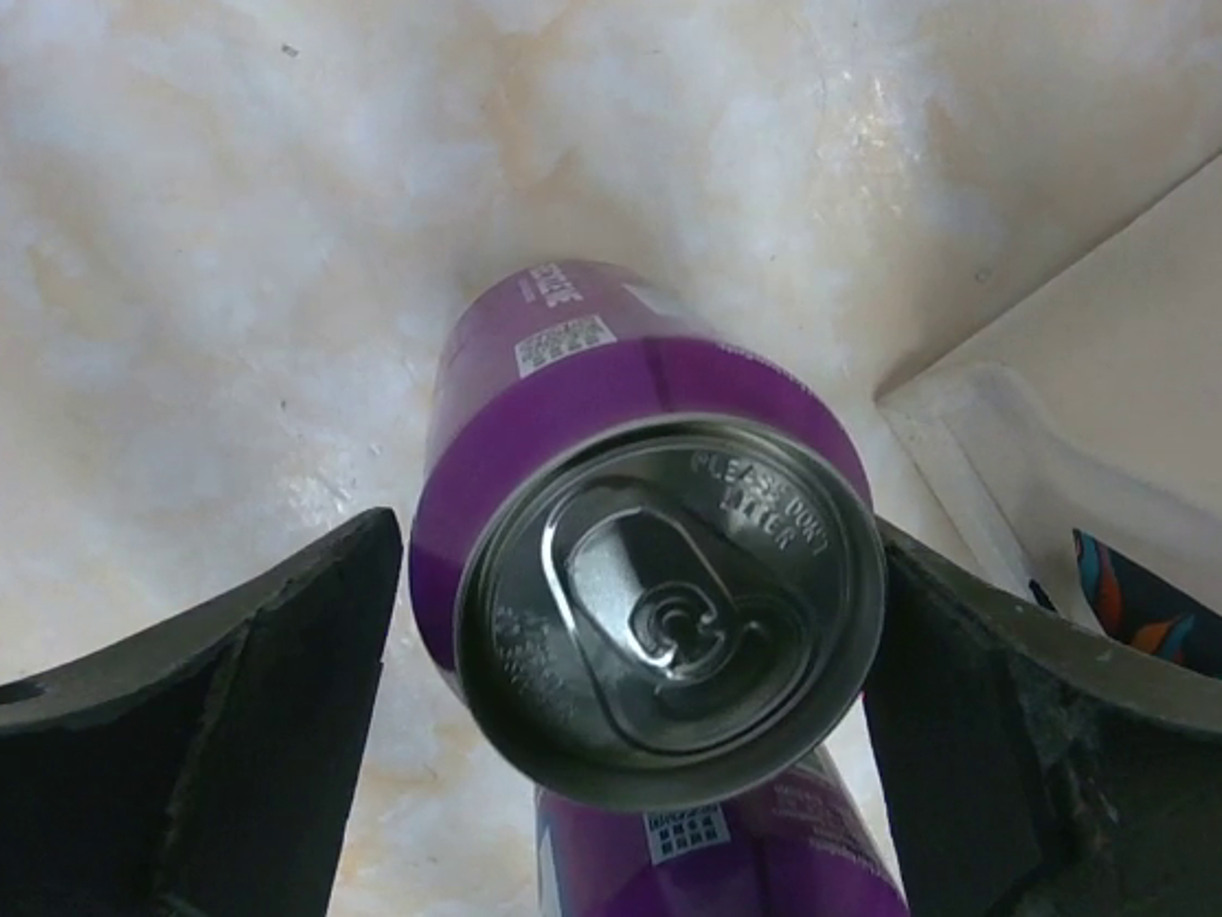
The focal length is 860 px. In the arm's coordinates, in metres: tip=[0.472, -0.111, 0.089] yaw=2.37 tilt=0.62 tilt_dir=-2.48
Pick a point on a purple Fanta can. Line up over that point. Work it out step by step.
Purple Fanta can: at (775, 865)
Going straight down, the gripper lands at: (619, 537)
Error right in the image ≈ 0.021 m
Error up in the image ≈ -0.045 m
Image right, in the arm's axes = (cos(yaw), sin(yaw)) = (cos(2.37), sin(2.37)) = (-0.717, 0.697)
Image up, in the arm's axes = (-sin(yaw), cos(yaw)) = (-0.697, -0.717)
Move = error right × image right + error up × image up = 0.021 × (-0.717, 0.697) + (-0.045) × (-0.697, -0.717) = (0.016, 0.047) m
Goal = tip + move = (0.472, -0.111) + (0.016, 0.047) = (0.488, -0.064) m
Length of the move = √(0.016² + 0.047²) = 0.050 m
Already lined up (within 0.02 m)? 0.050 ≥ 0.02, so no
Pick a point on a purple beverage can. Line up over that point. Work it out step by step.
Purple beverage can: at (650, 569)
Going straight down, the gripper lands at: (619, 537)
Error right in the image ≈ 0.000 m
Error up in the image ≈ 0.014 m (measured parallel to the ground, though from here the point appears below the landing spot)
Image right, in the arm's axes = (cos(yaw), sin(yaw)) = (cos(2.37), sin(2.37)) = (-0.717, 0.697)
Image up, in the arm's axes = (-sin(yaw), cos(yaw)) = (-0.697, -0.717)
Move = error right × image right + error up × image up = 0.000 × (-0.717, 0.697) + 0.014 × (-0.697, -0.717) = (-0.010, -0.010) m
Goal = tip + move = (0.472, -0.111) + (-0.010, -0.010) = (0.462, -0.121) m
Length of the move = √((-0.010)² + (-0.010)²) = 0.014 m
Already lined up (within 0.02 m)? 0.014 < 0.02, so yes
